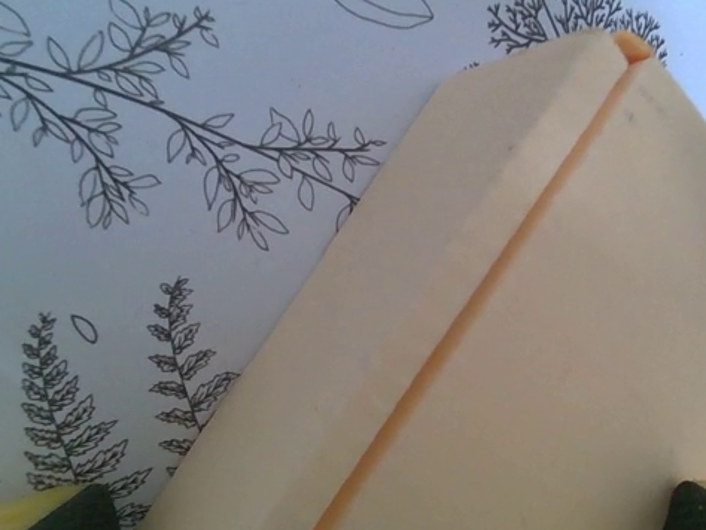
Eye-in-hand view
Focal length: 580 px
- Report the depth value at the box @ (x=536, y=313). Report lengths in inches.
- about 2.9 inches
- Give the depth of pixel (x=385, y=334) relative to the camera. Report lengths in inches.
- about 2.7 inches
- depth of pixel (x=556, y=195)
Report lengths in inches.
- about 2.9 inches
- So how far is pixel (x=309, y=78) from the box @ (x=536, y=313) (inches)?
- about 2.1 inches
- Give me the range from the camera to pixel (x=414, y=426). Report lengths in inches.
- about 2.8 inches
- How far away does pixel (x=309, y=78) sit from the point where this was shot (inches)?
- about 3.8 inches
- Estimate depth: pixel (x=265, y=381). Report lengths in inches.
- about 3.5 inches
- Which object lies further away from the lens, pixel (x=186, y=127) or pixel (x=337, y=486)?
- pixel (x=186, y=127)
